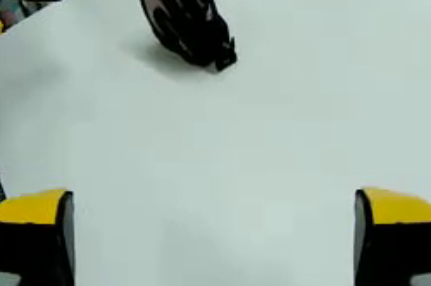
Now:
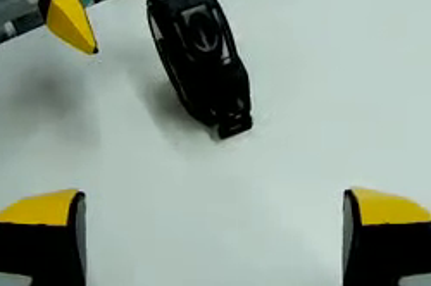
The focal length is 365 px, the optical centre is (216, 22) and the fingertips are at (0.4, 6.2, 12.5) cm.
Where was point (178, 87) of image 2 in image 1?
[177, 42]
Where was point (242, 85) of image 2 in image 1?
[224, 32]
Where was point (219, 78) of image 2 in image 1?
[207, 30]
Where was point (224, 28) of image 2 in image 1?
out of view
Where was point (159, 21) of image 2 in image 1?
out of view
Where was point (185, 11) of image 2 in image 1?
out of view
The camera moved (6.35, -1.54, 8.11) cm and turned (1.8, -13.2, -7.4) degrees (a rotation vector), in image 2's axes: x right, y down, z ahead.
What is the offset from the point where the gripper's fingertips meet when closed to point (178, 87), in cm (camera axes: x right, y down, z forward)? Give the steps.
Same point in image 1: (177, 42)
Lens distortion: small
Corrected for the turn = (177, 42) rotated by (-1.8, 13.2, 7.4) degrees = (258, 54)
Disparity in x = 258 − 178 = 80 px
Pixels from centre = 258 − 216 = 42 px
Depth = (focal length × move right − pixels from centre × move ahead) / disparity = (365 × 6.35 − 42 × 8.11) / 80 = (2317.75 − 340.62) / 80 = 1977.13 / 80 = 24.7 cm
Right of the camera = (x − centre x) × depth / focal length = (178 − 216) × 24.7 / 365 = -2.6 cm
Down from the camera = (y − centre y) × depth / focal length = (87 − 22) × 24.7 / 365 = 4.4 cm
Offset = (right, down, depth) − fingertips = (-2.6, 4.4, 24.7) − (0.4, 6.2, 12.5) = (-3.0, -1.8, 12.2) cm
Would closing now pinch that exact spot? no
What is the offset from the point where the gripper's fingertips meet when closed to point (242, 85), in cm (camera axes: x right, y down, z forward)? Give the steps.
Same point in image 1: (224, 32)
Lens distortion: small
Corrected for the turn = (224, 32) rotated by (-1.8, 13.2, 7.4) degrees = (308, 51)
Disparity in x = 308 − 242 = 66 px
Pixels from centre = 308 − 216 = 92 px
Depth = (focal length × move right − pixels from centre × move ahead) / disparity = (365 × 6.35 − 92 × 8.11) / 66 = (2317.75 − 746.12) / 66 = 1571.63 / 66 = 23.8 cm
Right of the camera = (x − centre x) × depth / focal length = (242 − 216) × 23.8 / 365 = 1.7 cm
Down from the camera = (y − centre y) × depth / focal length = (85 − 22) × 23.8 / 365 = 4.1 cm
Offset = (right, down, depth) − fingertips = (1.7, 4.1, 23.8) − (0.4, 6.2, 12.5) = (1.3, -2.1, 11.3) cm
Would closing now pinch that exact spot? no
